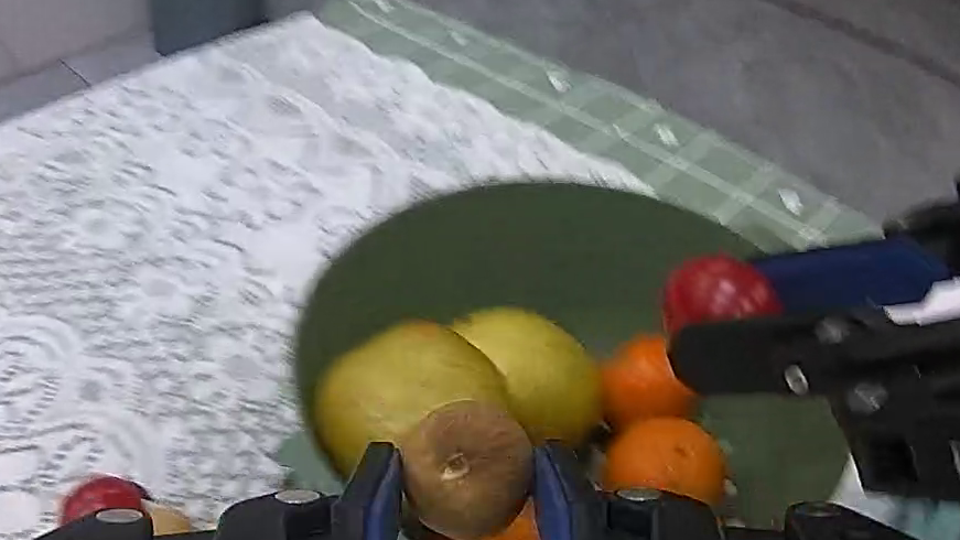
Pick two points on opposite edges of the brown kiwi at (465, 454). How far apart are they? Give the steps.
Physical size ~ 2.6 cm
Opposite edges: (456, 402), (482, 539)
Apparent size = sqrt((482 - 456)**2 + (539 - 402)**2) = 139 px
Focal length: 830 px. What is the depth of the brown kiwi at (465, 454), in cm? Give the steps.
Depth = focal length * physical size / apparent size = 830 * 2.6 / 139 = 15.5 cm
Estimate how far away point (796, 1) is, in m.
2.057
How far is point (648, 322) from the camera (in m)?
0.358
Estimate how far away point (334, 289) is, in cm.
29.1
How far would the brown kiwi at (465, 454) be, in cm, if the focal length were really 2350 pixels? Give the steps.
Depth = focal length * physical size / apparent size = 2350 * 2.6 / 139 = 44.0 cm
